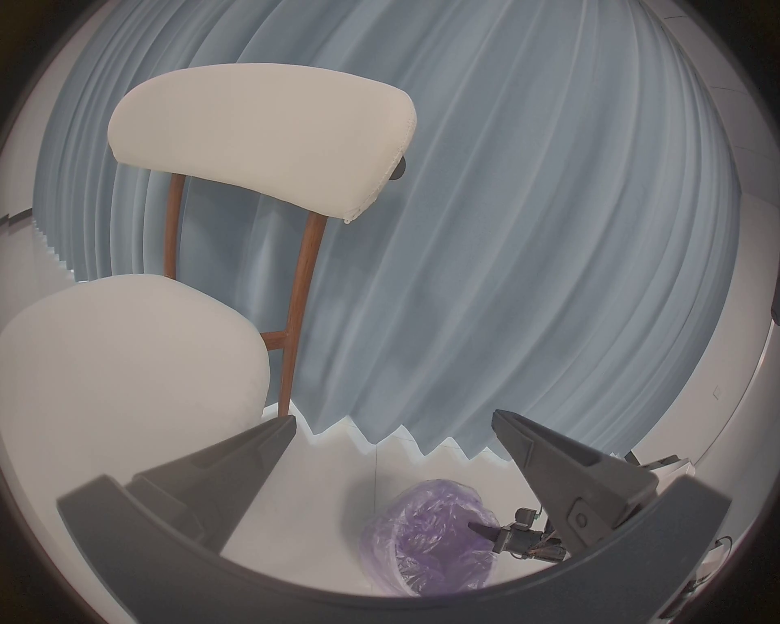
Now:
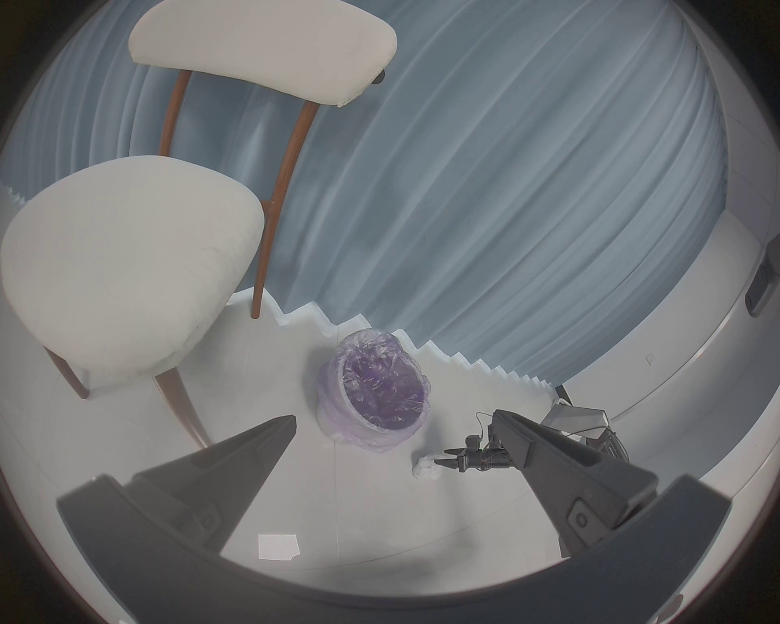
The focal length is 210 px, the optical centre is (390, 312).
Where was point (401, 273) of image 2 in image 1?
[447, 384]
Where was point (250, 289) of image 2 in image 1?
[275, 405]
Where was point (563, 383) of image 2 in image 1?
[632, 448]
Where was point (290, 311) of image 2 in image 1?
[321, 431]
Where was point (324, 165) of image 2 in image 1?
[347, 281]
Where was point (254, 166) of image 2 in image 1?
[266, 286]
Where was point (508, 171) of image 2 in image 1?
[560, 252]
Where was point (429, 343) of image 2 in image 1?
[484, 450]
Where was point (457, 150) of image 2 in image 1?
[503, 243]
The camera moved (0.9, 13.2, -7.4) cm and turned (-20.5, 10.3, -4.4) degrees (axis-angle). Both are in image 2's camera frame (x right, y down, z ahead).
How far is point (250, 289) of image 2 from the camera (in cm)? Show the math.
In image 1: (275, 405)
Lens distortion: too large to triangulate
Estimated depth: about 66.5 cm
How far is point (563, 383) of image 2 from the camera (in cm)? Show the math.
In image 1: (632, 448)
Lens distortion: too large to triangulate
Estimated depth: about 173.7 cm
